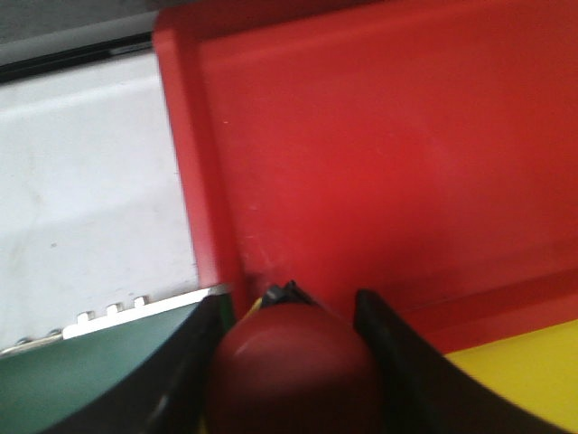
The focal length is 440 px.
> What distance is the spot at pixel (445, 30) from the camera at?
31.2 cm.
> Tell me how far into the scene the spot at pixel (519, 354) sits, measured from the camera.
27.3 cm.
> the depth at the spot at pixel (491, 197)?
29.1 cm.
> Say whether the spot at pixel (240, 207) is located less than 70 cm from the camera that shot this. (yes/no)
Yes.
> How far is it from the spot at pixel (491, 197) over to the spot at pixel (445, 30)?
12.1 cm.
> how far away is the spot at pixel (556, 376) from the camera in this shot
27.2 cm.
